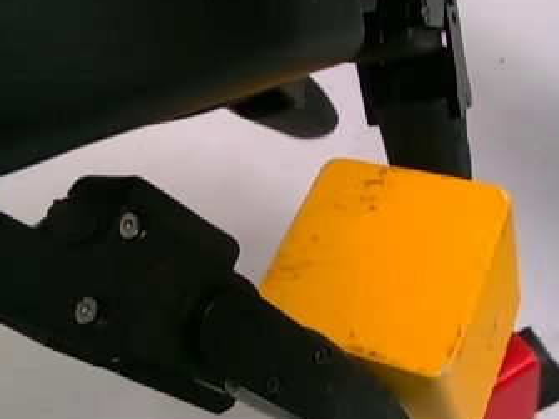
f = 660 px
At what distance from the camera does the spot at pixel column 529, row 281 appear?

It's 10.3 in away.

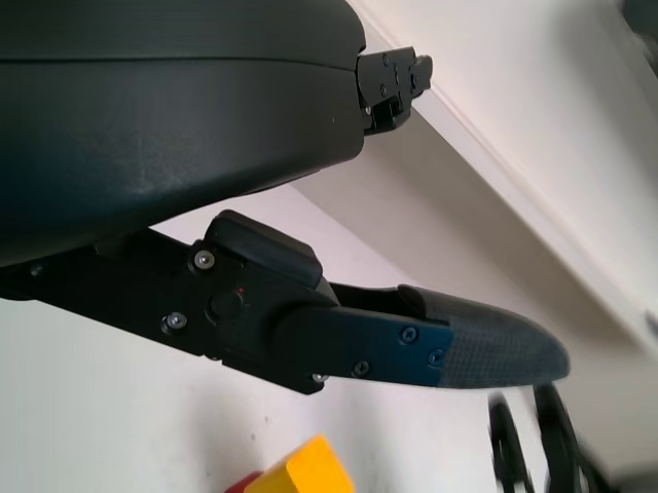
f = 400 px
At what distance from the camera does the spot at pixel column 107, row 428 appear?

It's 11.2 in away.

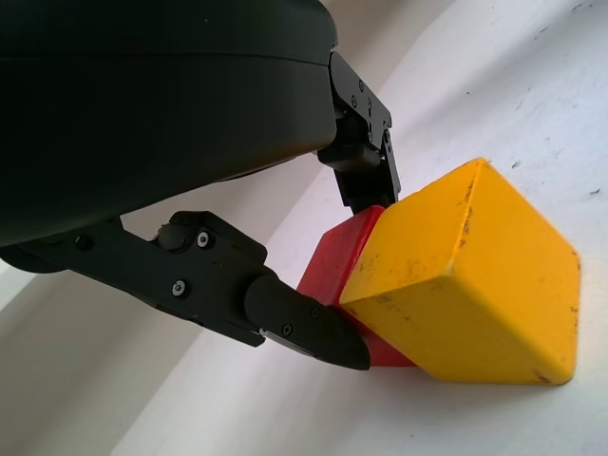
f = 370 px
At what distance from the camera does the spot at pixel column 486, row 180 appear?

It's 4.0 in away.

